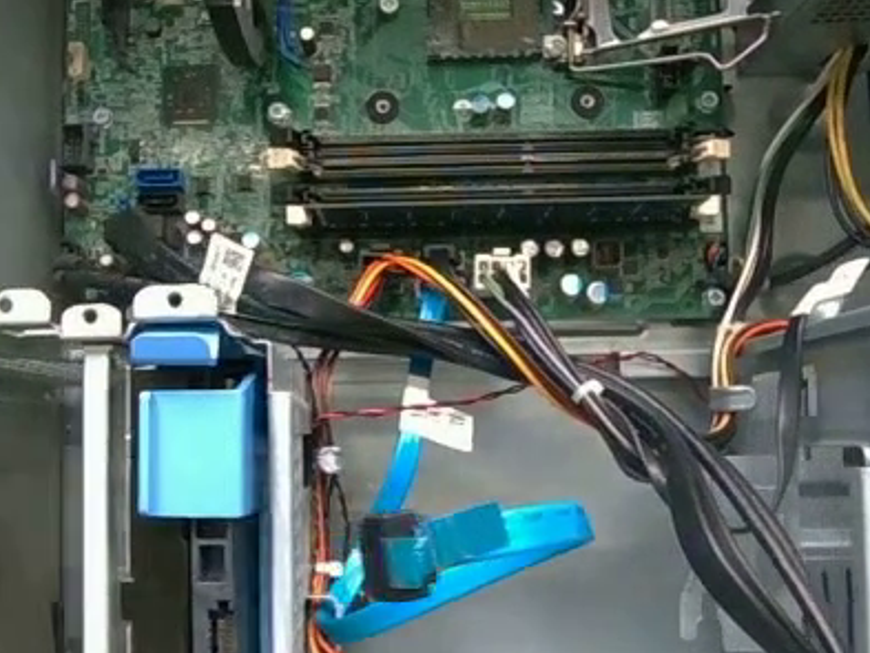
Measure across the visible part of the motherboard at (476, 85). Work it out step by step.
Physical size ≈ 24.2 cm
Opposite edges: (67, 75), (725, 92)
Size in the image = √((725 - 67)² + (92 - 75)²) = 658 px
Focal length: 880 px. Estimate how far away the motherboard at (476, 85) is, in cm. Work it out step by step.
Distance from the camera = focal length · physical size / size in the image = 880 · 24.2 / 658 = 32.4 cm
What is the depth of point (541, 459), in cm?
33.4
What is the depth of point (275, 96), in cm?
32.7
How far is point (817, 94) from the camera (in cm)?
30.6
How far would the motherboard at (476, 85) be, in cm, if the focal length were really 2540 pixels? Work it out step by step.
Distance from the camera = focal length · physical size / size in the image = 2540 · 24.2 / 658 = 93.4 cm
